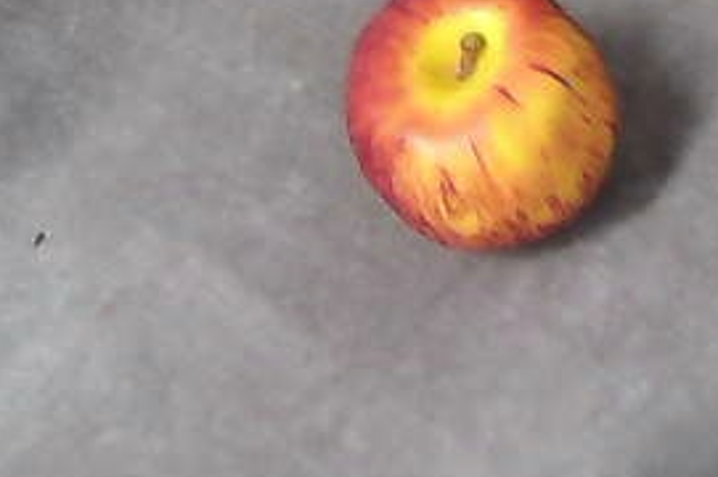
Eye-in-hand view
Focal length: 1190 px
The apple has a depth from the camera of 30.8 cm.
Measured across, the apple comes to 7.9 cm.
